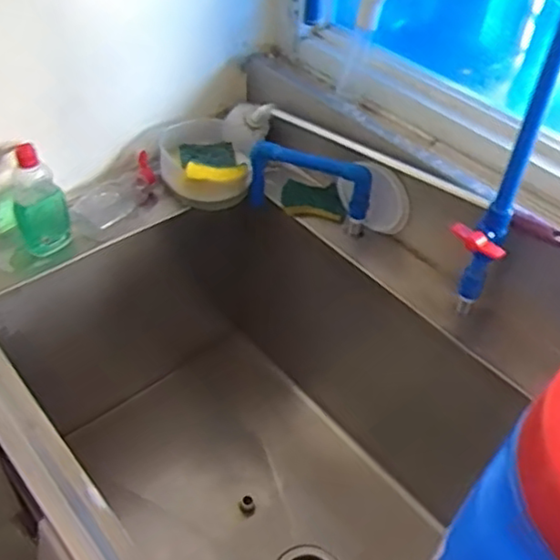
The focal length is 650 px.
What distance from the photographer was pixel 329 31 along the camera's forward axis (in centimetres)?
103.5

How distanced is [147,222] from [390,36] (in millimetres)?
542

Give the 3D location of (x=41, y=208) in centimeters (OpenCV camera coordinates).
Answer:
(-31.5, -9.4, 85.4)

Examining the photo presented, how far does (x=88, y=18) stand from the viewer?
978 mm

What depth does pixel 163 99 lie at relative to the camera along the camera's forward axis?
1.19 metres

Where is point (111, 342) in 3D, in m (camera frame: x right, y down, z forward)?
(-0.271, 0.101, 1.047)

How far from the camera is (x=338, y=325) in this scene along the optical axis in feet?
4.16

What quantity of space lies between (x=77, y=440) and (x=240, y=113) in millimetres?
606

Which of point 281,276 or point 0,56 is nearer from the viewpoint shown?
point 0,56

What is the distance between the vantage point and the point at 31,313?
2.916 ft

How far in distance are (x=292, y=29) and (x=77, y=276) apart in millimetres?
501

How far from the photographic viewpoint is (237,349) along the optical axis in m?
1.24

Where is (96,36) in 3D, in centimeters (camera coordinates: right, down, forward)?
(-28.7, -38.1, 101.0)

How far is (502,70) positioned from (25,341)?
81.4cm

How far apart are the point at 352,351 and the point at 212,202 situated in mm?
484

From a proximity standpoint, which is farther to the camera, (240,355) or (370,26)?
(240,355)

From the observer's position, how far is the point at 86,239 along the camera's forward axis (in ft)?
2.99

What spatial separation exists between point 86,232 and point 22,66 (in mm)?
256

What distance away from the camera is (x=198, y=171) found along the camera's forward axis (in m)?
0.93

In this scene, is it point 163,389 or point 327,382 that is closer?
point 163,389

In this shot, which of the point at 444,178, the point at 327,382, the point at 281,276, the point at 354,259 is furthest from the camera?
the point at 327,382

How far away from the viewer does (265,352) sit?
1266 millimetres

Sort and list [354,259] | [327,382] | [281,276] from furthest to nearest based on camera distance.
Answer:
[327,382] → [281,276] → [354,259]
